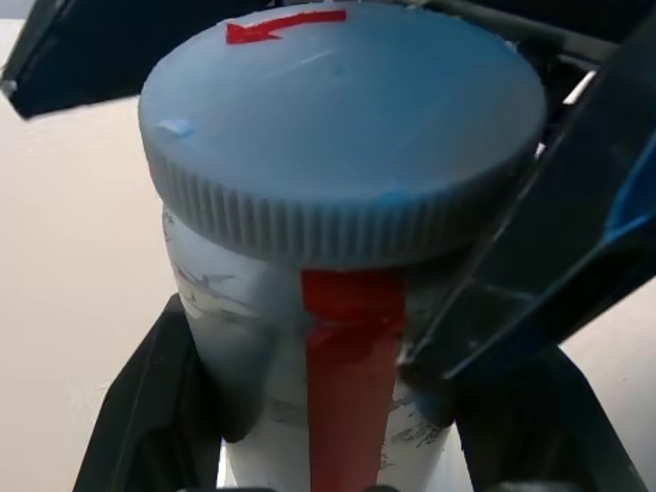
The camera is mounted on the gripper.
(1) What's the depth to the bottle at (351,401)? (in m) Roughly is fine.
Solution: 0.08 metres.
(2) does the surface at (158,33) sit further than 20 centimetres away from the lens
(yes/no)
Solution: No.
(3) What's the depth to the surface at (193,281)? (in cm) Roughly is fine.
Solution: 8 centimetres.
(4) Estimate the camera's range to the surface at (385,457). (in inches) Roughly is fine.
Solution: 4 inches.
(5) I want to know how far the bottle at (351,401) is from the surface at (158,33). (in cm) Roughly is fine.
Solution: 8 centimetres.
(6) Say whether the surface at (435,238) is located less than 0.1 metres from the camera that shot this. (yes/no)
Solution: Yes.
